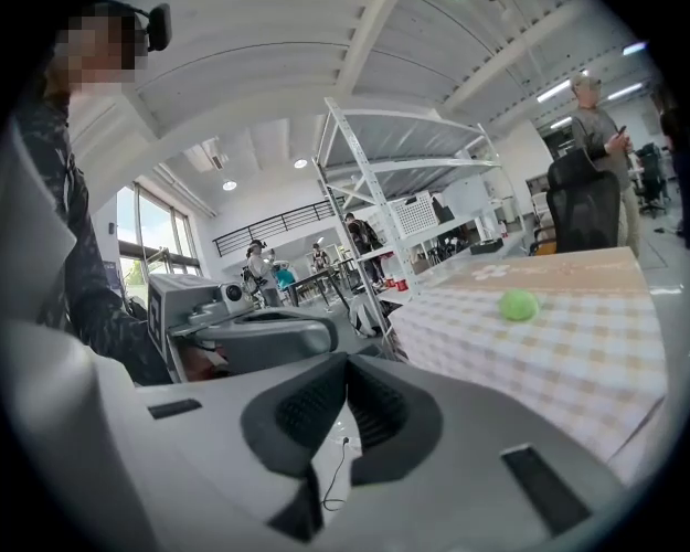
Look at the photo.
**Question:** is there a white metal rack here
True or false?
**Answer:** true

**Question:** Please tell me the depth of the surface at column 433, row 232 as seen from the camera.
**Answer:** Somewhere near 842 millimeters.

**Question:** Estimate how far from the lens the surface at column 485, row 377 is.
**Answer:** Around 306 millimeters.

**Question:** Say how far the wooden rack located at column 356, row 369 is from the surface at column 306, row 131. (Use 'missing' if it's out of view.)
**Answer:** missing

